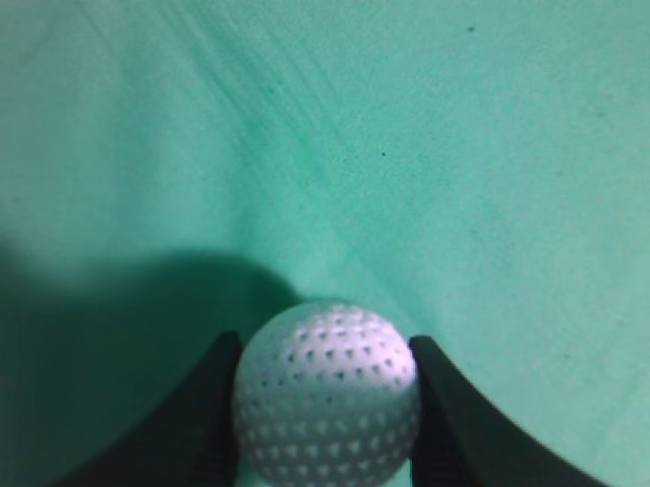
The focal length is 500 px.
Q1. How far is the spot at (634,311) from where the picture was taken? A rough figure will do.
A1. 149 mm or so.

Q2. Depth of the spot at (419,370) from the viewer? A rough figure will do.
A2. Somewhere near 101 mm.

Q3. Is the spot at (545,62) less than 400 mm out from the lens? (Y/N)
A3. Y.

